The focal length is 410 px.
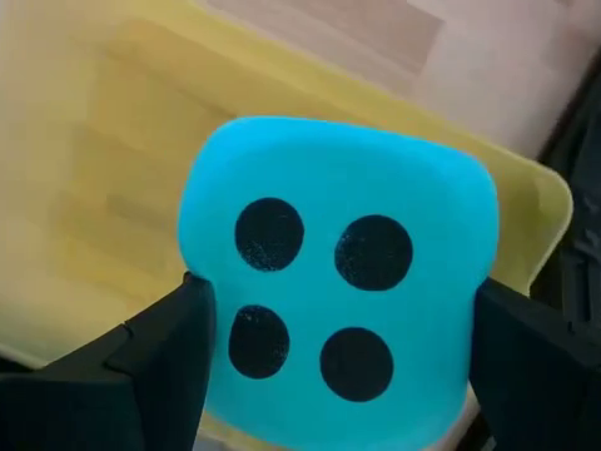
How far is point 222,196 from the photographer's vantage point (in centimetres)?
9.4

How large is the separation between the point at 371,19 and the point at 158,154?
0.142m

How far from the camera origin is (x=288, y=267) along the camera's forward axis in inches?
3.69

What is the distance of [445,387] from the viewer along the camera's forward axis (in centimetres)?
9.2

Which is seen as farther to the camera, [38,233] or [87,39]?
[38,233]

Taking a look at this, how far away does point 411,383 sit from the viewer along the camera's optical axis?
0.093 meters

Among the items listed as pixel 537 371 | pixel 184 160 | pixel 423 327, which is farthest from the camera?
pixel 184 160

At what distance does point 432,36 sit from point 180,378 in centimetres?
21.5

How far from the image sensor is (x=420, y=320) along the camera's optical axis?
0.091 meters

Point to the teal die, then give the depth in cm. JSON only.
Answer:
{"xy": [337, 282], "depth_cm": 9.3}

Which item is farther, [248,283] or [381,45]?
[381,45]

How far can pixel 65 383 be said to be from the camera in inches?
1.79

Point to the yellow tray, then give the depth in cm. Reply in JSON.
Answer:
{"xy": [55, 188], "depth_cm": 24.9}

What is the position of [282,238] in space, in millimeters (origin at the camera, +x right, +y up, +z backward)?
(-4, -3, -93)

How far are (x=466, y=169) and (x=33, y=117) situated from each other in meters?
0.250

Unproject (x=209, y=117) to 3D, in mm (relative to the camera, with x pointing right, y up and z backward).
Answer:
(-52, 62, -235)

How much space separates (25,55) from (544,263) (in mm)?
293

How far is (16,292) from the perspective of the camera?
0.267 meters

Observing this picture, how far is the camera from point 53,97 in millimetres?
236
